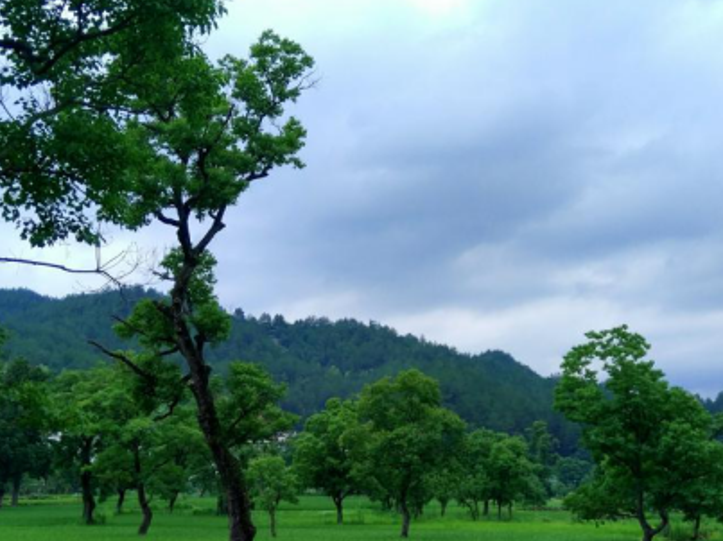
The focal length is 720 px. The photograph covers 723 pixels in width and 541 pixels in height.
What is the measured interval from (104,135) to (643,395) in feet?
93.8

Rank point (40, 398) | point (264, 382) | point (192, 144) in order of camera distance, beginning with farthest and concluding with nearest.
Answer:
1. point (264, 382)
2. point (192, 144)
3. point (40, 398)

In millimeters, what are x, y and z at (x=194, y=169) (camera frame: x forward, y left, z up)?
(23766, 5384, 3285)

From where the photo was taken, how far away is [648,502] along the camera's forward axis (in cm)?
3369

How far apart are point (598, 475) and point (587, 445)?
161 inches

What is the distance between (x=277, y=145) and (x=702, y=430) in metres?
23.9

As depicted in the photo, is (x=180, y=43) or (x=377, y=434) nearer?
(x=180, y=43)

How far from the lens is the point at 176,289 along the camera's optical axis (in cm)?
2302

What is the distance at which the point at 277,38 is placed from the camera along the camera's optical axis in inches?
929

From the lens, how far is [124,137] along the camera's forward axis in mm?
11867

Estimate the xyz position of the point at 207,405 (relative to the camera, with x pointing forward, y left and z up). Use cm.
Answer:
(2296, 484, -430)

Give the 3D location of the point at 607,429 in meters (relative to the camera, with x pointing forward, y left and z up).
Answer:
(32.86, -11.56, -7.46)

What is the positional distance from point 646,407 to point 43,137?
1154 inches

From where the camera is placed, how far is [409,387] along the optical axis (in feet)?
179

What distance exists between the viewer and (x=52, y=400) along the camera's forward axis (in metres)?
11.2

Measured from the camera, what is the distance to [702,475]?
32.5 metres

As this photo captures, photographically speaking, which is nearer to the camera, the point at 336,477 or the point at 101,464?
the point at 101,464

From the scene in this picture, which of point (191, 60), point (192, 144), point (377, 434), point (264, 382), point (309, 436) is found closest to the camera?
point (191, 60)

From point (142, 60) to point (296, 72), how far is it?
12241mm

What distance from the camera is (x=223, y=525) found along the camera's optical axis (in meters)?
66.7

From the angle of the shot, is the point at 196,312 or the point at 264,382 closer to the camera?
the point at 196,312

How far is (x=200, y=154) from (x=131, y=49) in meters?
11.6

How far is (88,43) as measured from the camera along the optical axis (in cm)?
1214
